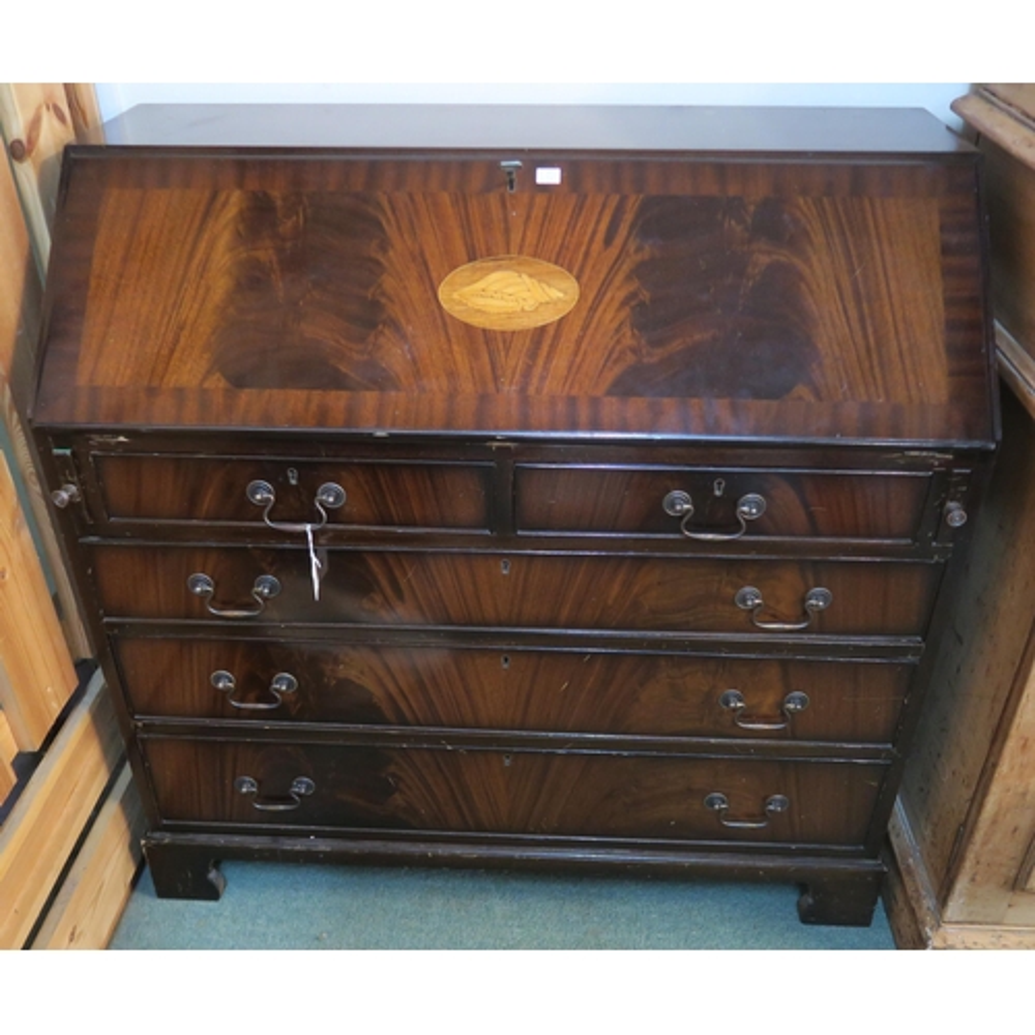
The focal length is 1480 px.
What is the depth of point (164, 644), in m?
1.746
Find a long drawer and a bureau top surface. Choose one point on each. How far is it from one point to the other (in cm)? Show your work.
Long drawer: at (520, 588), depth ≈ 167.0 cm
Bureau top surface: at (522, 272), depth ≈ 161.9 cm
Difference in the image plane ≈ 34.8 cm
Depth difference = 167.0 − 161.9 = 5.1 cm
Straight-line distance = √(difference in the image plane² + depth difference²) = √(34.8² + 5.1²) = 35.2 cm
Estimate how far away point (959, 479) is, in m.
1.570
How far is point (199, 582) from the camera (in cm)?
168.1
